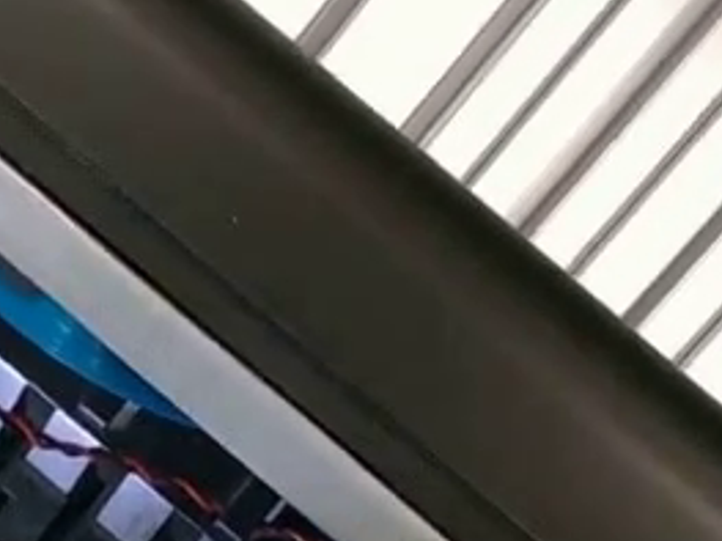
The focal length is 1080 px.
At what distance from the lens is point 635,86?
1.053 feet

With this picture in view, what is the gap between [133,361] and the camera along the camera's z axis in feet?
0.50

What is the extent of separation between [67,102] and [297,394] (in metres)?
0.05

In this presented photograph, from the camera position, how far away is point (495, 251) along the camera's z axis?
15.3cm

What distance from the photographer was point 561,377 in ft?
0.48

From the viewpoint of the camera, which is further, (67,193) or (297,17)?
(297,17)

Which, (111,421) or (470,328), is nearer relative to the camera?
(470,328)

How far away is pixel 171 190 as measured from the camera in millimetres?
151

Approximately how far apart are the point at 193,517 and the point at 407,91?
156 millimetres

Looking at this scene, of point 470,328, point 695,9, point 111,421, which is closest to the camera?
point 470,328

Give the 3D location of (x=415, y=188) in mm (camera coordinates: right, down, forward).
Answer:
(7, -11, 153)

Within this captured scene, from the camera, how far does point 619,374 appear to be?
0.491 ft

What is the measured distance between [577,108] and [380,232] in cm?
18.7

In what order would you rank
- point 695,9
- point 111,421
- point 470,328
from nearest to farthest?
point 470,328, point 111,421, point 695,9

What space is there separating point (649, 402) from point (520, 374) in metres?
0.02

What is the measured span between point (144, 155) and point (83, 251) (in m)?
0.02

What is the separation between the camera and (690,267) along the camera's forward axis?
0.32 metres

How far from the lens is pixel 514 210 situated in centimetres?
32.5

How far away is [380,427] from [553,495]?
2.5cm

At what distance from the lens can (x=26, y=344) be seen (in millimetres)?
225

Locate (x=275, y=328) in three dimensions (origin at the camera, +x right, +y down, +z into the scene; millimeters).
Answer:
(-12, 8, 150)

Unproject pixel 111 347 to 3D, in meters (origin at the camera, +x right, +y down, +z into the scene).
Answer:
(-0.036, 0.011, 0.153)
